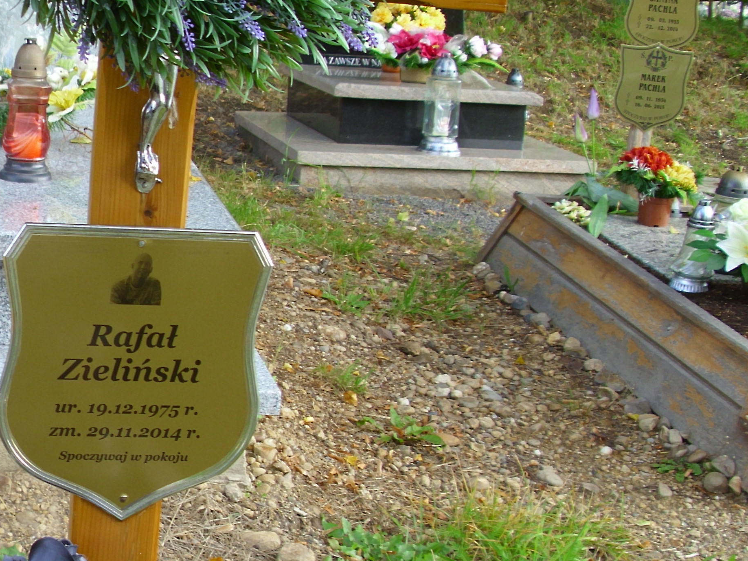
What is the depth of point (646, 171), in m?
4.700
